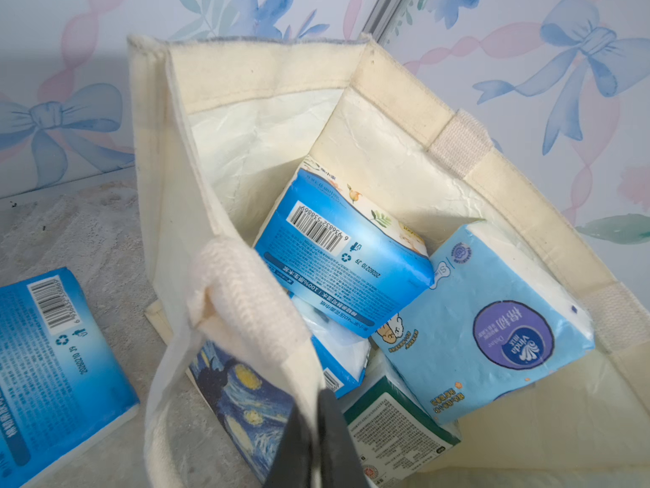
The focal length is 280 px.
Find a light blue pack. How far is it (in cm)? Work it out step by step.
Pixel: (495, 326)
Edges: (415, 395), (544, 270)
Size in pixels = √((544 − 415)² + (395 − 270)²) = 180 px
Actual size ≈ 14.0 cm
Distance = focal length × actual size ÷ size in pixels = 280 × 14.0 ÷ 180 = 21.8 cm
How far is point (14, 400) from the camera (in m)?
0.194
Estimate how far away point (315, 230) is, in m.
0.216
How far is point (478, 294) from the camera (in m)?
0.208
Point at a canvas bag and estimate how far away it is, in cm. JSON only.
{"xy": [242, 104], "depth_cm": 14.1}
